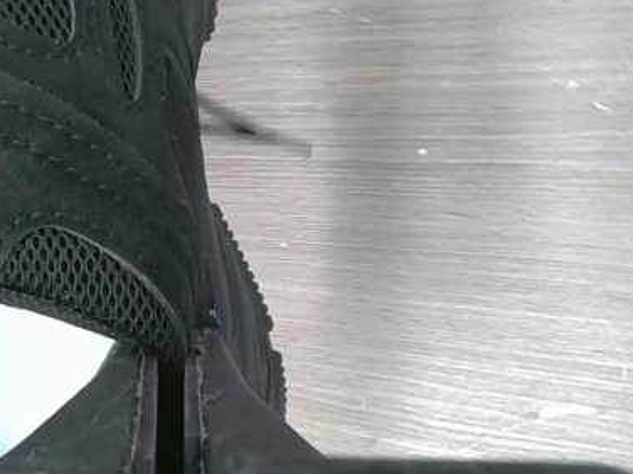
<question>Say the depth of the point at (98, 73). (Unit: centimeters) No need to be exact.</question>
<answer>12 cm</answer>
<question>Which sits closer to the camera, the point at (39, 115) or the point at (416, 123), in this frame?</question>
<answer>the point at (39, 115)</answer>
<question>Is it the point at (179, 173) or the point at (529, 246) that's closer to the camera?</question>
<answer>the point at (179, 173)</answer>
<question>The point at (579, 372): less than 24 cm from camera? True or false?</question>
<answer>false</answer>
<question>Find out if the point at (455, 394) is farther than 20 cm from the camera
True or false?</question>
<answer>true</answer>
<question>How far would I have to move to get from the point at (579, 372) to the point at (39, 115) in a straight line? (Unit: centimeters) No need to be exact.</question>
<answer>37 cm</answer>
